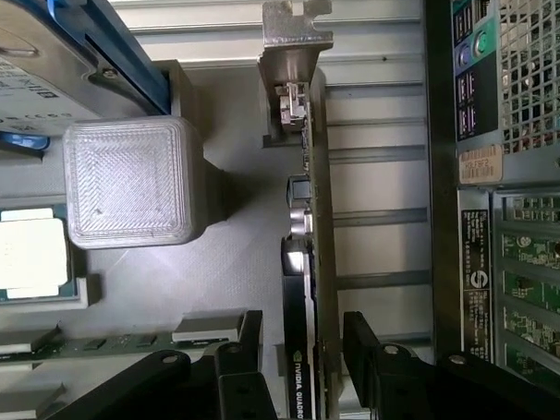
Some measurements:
Which one is more distant from the lens: the surface at 413,172 or the gpu at 311,262? -> the surface at 413,172
5cm: is the silver bracket at 296,38 farther than that from the camera? -> yep
depth from camera for the hard drive at 38,48 -> 10.5cm
Between the hard drive at 38,48 and the silver bracket at 296,38, how far is it? -> 7.5cm
Report the depth difference of the CPU chip at 28,256 with respect to the surface at 69,217. -> 12.0cm
What's the straight distance from the CPU chip at 28,256 over to the gpu at 311,262? -> 16.1cm
distance camera the surface at 471,117 -> 19.1cm
